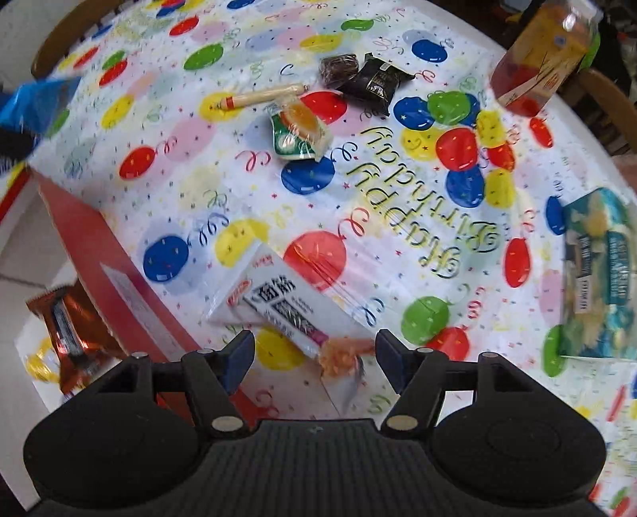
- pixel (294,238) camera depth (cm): 23
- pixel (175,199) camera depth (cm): 23
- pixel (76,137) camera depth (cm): 25
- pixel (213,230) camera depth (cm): 23
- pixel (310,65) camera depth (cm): 26
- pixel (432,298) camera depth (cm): 22
